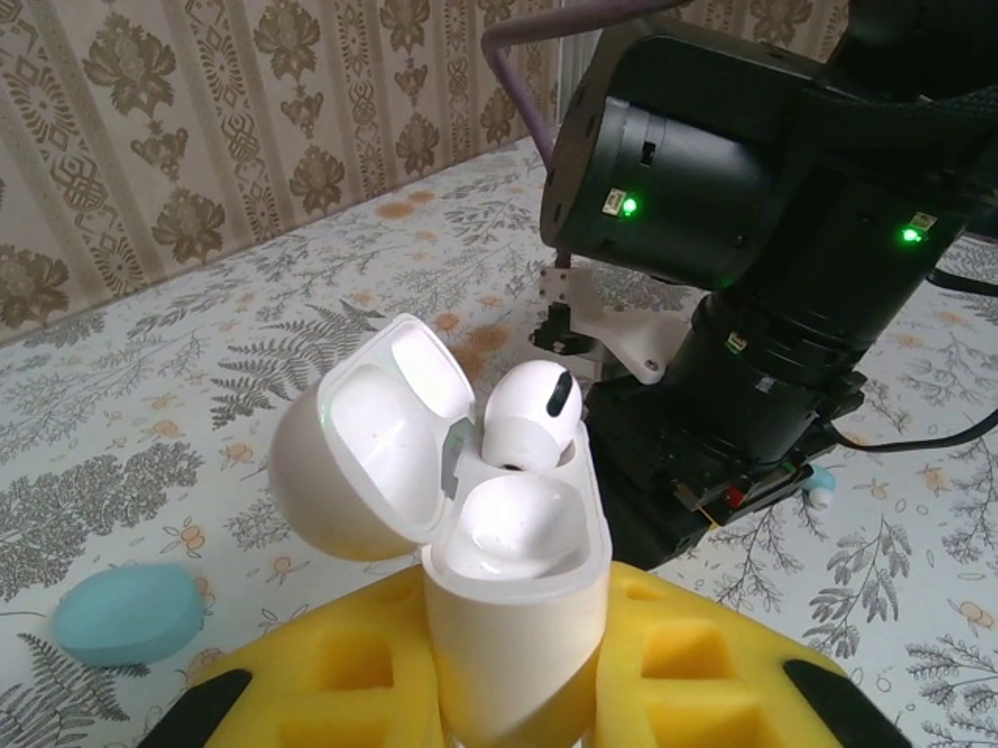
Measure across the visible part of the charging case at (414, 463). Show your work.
True span: about 3.6 cm
Edges: (304, 393), (596, 579)
Span in the image = sqrt((596 - 304)^2 + (579 - 393)^2) = 346 px
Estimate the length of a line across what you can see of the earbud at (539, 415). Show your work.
True span: about 1.5 cm
Edges: (485, 412), (579, 418)
Span in the image = sqrt((579 - 485)^2 + (418 - 412)^2) = 94 px
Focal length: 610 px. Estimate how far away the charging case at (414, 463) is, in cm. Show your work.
Distance from the camera = focal length * true span / span in the image = 610 * 3.6 / 346 = 6.3 cm
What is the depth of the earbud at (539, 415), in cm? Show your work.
Distance from the camera = focal length * true span / span in the image = 610 * 1.5 / 94 = 9.7 cm
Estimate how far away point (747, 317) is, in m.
0.206
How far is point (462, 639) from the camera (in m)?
0.062
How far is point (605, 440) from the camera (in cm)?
24.1
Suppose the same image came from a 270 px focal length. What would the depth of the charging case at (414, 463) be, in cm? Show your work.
Distance from the camera = focal length * true span / span in the image = 270 * 3.6 / 346 = 2.8 cm
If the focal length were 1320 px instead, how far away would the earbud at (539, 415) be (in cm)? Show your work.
Distance from the camera = focal length * true span / span in the image = 1320 * 1.5 / 94 = 21.1 cm
